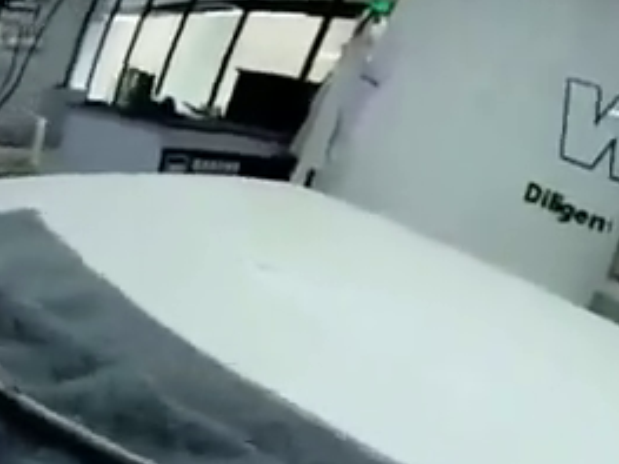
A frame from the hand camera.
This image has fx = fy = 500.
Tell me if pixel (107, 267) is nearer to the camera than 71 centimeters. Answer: yes
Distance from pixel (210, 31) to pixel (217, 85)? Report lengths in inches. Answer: 27
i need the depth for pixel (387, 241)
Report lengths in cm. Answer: 82
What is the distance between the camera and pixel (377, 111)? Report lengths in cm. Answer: 284
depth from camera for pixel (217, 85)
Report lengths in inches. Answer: 184
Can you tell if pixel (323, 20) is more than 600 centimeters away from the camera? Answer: no
